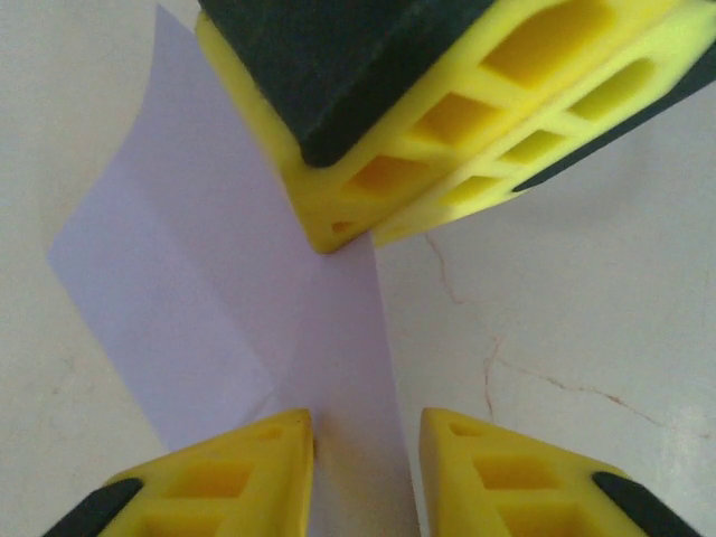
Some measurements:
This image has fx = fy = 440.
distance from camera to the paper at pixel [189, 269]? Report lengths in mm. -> 149 mm
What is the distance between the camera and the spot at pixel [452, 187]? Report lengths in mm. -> 63 mm
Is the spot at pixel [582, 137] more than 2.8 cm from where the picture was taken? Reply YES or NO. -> YES
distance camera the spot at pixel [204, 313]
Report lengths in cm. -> 14.2 cm
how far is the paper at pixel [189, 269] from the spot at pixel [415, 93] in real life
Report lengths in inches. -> 5.0 in
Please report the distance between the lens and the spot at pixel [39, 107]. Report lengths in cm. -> 18.5 cm
